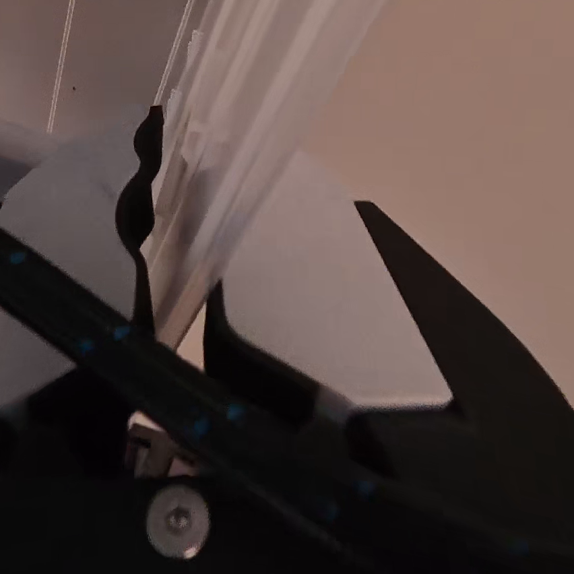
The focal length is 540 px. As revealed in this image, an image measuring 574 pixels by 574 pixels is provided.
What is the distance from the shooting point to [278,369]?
74mm

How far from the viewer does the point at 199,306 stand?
9.9 centimetres

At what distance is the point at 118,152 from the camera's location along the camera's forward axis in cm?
10.1

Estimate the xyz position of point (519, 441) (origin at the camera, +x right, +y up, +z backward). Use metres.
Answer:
(0.024, -0.015, -0.072)

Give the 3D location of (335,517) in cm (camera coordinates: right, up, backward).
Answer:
(0.3, -2.0, -5.9)

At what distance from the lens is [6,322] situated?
7.2cm

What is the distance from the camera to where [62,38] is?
15.1 centimetres

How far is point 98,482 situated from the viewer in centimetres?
5.8

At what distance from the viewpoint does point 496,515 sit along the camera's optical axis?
6.6cm

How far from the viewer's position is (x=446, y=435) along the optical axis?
0.235 ft

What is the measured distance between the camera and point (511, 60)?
156mm
